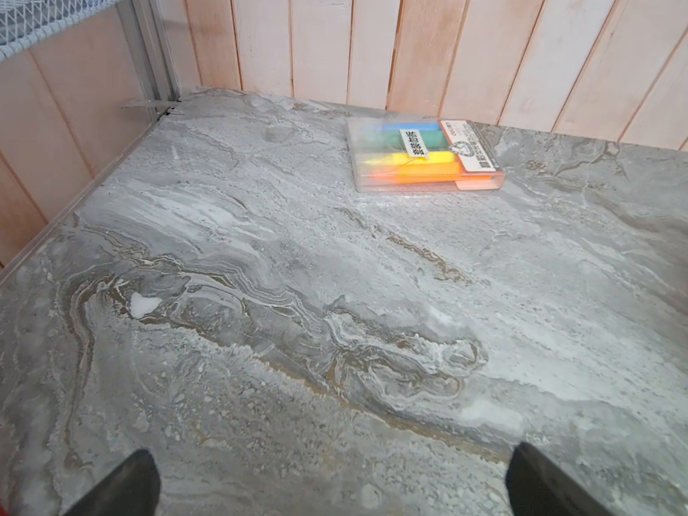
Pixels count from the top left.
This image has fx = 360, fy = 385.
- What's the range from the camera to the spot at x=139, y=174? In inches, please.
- Its depth is about 12.7 inches.
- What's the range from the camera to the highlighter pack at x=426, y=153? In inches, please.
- Its depth is about 13.2 inches.
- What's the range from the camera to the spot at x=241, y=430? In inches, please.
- Its depth is about 7.4 inches.
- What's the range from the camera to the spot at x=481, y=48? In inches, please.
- Its depth is about 15.2 inches.
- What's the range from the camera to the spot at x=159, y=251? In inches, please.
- Its depth is about 10.4 inches.
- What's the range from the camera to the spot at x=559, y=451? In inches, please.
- Its depth is about 7.6 inches.
